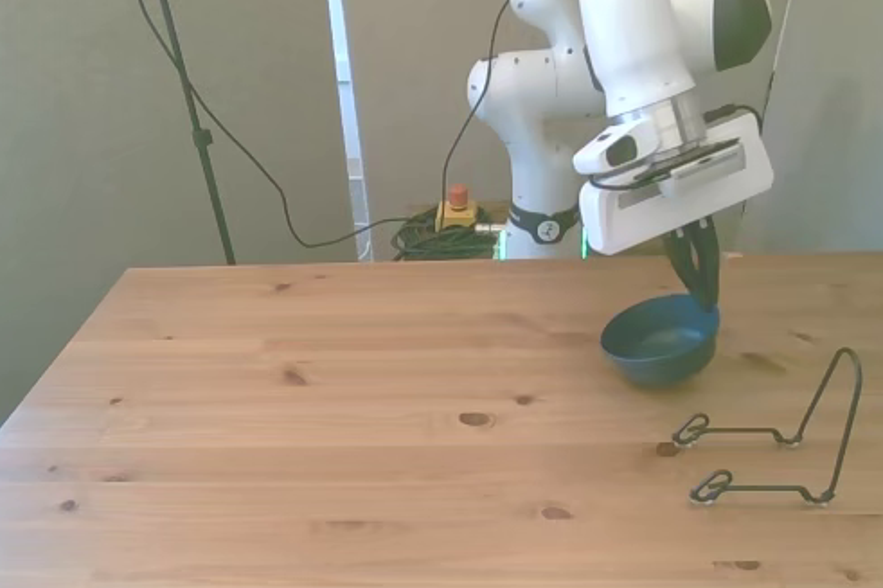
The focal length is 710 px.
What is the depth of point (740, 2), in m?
0.678
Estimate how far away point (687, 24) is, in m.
0.699
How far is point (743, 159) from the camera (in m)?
0.705
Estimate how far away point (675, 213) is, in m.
0.703
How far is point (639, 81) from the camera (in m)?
0.656
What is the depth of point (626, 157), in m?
0.669
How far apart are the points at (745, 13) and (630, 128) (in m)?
0.159
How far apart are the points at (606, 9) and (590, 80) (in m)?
0.099
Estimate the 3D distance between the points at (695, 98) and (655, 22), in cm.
8.0
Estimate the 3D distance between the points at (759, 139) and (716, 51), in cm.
9.8
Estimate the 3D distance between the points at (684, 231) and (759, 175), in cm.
9.2
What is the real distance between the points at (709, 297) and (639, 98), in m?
0.222
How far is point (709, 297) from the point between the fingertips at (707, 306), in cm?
1.3
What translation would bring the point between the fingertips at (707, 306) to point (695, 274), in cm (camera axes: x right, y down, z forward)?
-2.1, -3.3, -2.2
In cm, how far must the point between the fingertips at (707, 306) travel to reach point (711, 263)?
4.9
